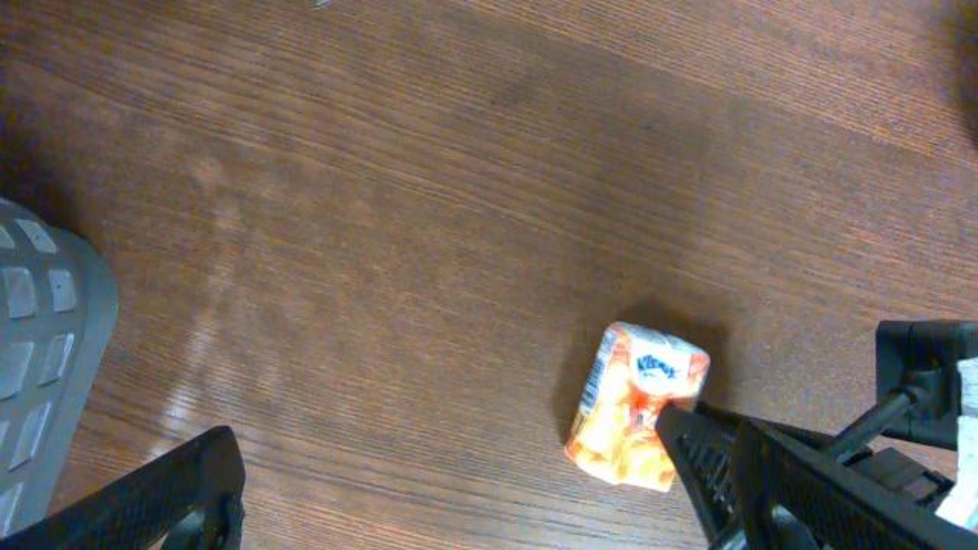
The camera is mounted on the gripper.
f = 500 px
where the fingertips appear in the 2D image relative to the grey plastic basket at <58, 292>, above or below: below
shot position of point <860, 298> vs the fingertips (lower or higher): higher
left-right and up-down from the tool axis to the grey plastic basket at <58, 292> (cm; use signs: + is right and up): -17.8, -2.3
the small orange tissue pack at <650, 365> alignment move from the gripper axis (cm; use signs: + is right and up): 8.1, -7.8
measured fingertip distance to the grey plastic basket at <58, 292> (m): 0.209
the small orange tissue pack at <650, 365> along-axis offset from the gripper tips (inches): 5.2
